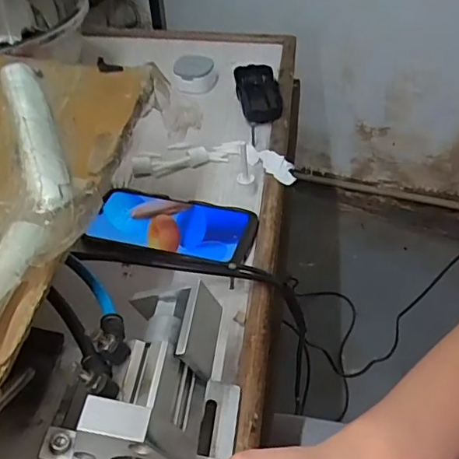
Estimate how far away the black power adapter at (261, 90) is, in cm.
69.3
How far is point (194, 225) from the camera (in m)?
0.518
